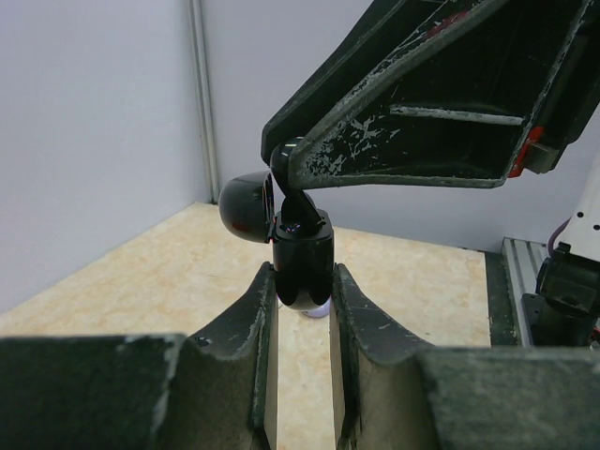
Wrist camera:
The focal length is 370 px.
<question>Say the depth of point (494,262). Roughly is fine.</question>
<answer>Around 72 cm</answer>
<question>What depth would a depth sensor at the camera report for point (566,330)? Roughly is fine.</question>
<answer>Around 47 cm</answer>
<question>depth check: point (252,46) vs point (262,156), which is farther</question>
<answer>Point (252,46)</answer>
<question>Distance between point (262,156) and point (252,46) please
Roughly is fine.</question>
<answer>Around 80 cm</answer>
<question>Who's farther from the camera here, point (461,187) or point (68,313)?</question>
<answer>Point (68,313)</answer>
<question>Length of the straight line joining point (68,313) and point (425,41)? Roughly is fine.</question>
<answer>Around 64 cm</answer>
